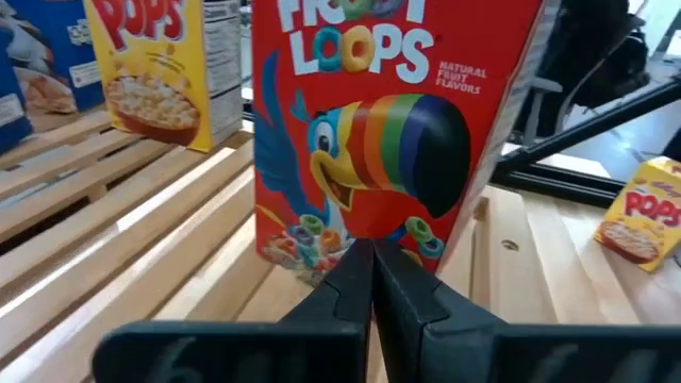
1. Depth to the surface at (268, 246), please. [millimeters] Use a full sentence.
In camera coordinates, the surface at (268, 246) has a depth of 145 mm.
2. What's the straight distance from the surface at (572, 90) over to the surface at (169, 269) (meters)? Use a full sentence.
The direct distance between the surface at (572, 90) and the surface at (169, 269) works out to 1.941 m.
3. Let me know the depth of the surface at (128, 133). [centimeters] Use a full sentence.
The distance between the lens and the surface at (128, 133) is 22.1 cm.
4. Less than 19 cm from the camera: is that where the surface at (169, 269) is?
Yes
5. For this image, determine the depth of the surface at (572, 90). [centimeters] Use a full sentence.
In camera coordinates, the surface at (572, 90) has a depth of 161.0 cm.
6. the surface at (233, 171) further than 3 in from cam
Yes
